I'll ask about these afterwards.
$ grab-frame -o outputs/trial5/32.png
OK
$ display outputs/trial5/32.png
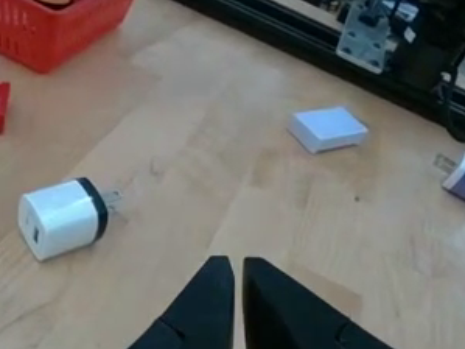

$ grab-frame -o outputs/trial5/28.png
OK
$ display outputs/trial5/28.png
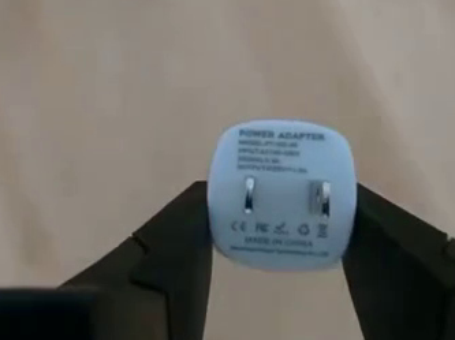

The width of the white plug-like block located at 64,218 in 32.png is 32 mm.
